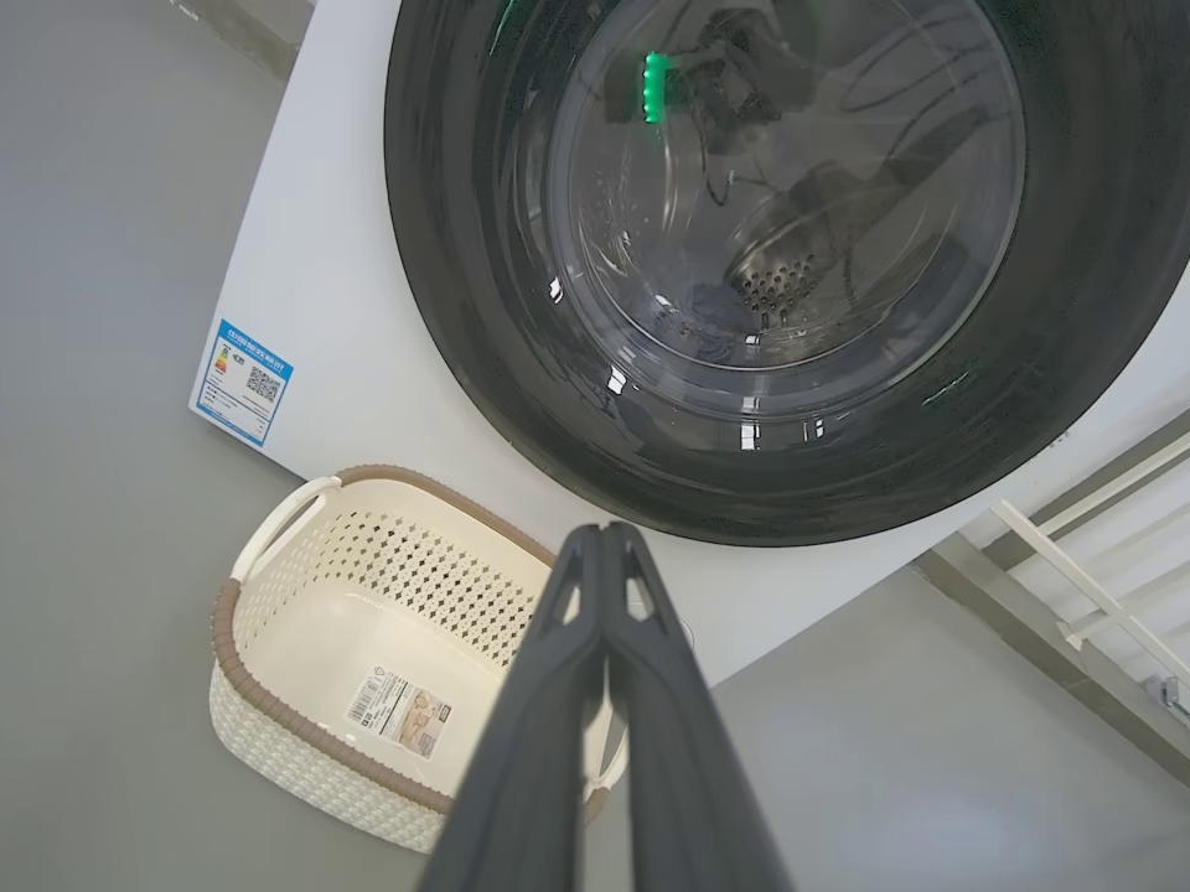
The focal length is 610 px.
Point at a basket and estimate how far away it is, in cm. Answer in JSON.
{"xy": [382, 590], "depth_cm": 52.8}
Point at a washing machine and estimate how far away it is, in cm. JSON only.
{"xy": [751, 274], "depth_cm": 41.5}
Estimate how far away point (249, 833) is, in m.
0.369
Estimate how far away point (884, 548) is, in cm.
48.8
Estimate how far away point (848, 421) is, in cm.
42.3
